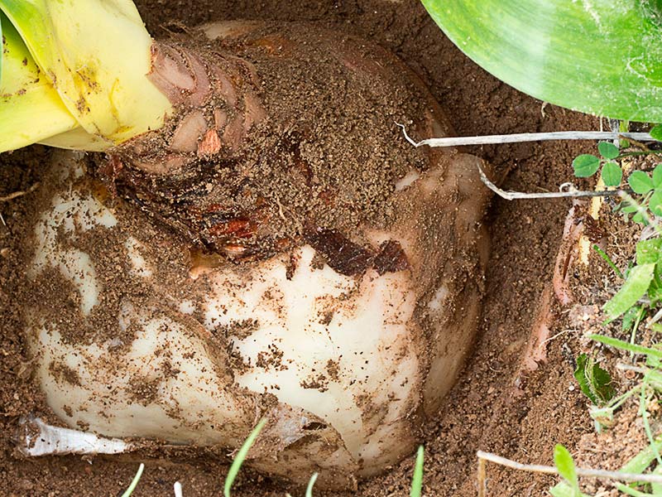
the dry stick at (525, 137) estimated length ... 3.0 inches
range the green leaf at (630, 291) to the dry stick at (525, 137) ... 2.3 inches
the green leaf at (630, 291) camera range ... 14.4 inches
the dry stick at (525, 137) depth from viewpoint ... 15.3 inches
